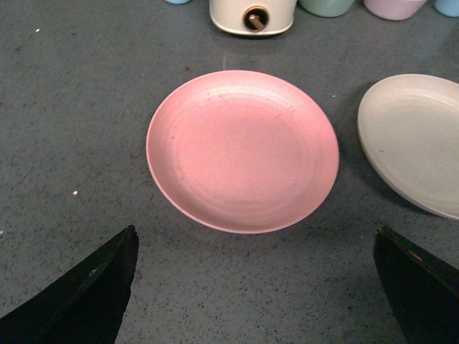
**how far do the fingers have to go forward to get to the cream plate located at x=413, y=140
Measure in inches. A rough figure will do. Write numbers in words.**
eleven inches

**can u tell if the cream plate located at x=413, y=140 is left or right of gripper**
right

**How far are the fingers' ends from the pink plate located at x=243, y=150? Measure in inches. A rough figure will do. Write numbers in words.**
ten inches

